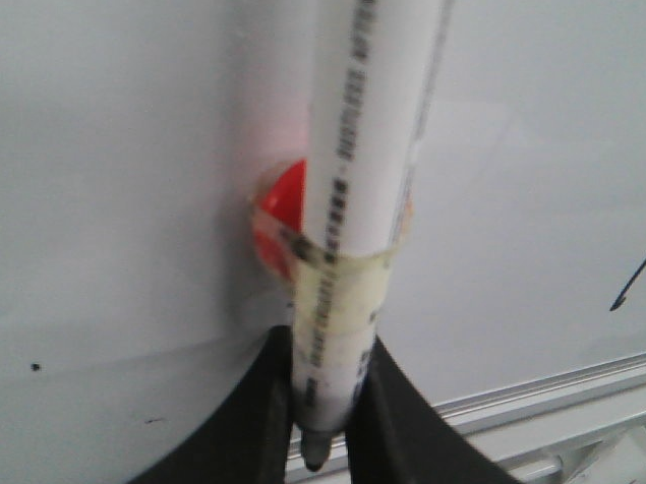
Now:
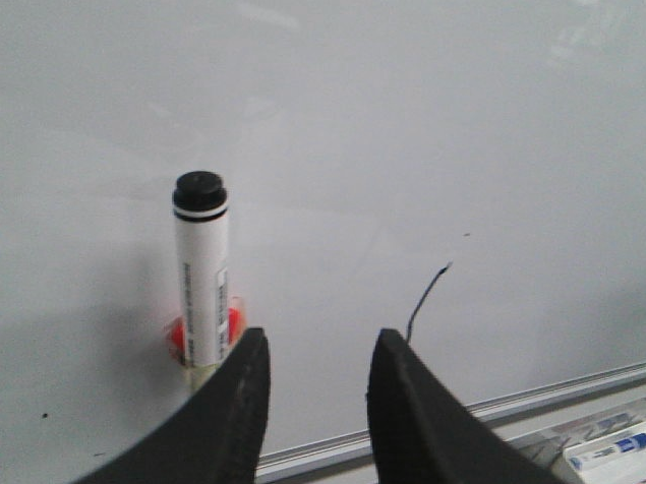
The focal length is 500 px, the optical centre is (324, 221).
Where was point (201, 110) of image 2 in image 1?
out of view
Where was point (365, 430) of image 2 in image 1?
[552, 377]
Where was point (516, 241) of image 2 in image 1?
out of view
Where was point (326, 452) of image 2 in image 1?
[492, 408]
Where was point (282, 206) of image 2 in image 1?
out of view
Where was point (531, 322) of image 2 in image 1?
out of view
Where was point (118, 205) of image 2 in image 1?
out of view
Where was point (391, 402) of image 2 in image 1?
on the gripper
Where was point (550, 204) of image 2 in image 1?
out of view
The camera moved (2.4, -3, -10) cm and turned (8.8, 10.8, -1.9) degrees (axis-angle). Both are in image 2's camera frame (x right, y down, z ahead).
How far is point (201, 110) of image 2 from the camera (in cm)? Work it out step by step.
Match in image 1: out of view, so can't triangulate
Estimated depth ~ 15.0 cm
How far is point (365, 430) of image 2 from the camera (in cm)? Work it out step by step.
Match in image 1: (552, 377)
Lens distortion: small
Corrected for the turn = (552, 377) rotated by (-8.8, -10.8, 1.9) degrees = (450, 459)
Shift in x = 450 - 365 = 85 px
Pixels from centre = 450 - 324 = 126 px
Depth = (focal length * move right - pixels from centre * move ahead) / shift = (500 * 2.4 - 126 * (-10)) / 85 = (1200 - (-1260)) / 85 = 2460 / 85 = 28.9 cm
